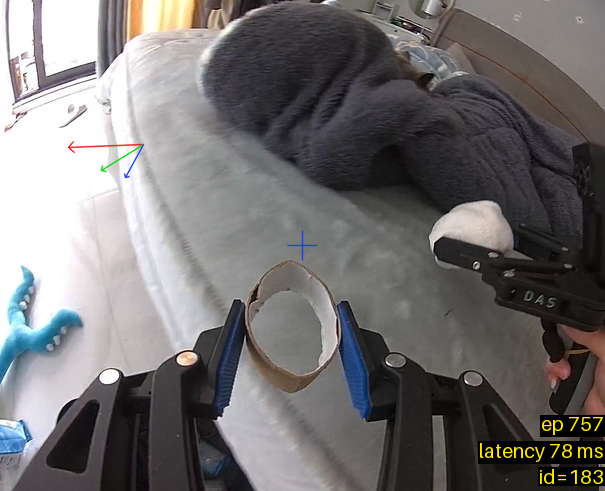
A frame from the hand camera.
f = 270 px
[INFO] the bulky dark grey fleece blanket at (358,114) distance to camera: 203 millimeters
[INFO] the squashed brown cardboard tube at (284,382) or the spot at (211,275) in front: the squashed brown cardboard tube at (284,382)
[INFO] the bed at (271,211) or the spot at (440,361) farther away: the bed at (271,211)
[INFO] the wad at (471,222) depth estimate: 167 millimeters
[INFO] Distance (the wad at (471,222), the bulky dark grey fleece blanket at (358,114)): 123 millimeters
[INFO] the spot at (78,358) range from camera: 417 millimeters
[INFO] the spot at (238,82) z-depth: 225 millimeters
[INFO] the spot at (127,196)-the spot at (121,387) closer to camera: the spot at (121,387)
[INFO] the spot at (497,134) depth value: 320 millimeters
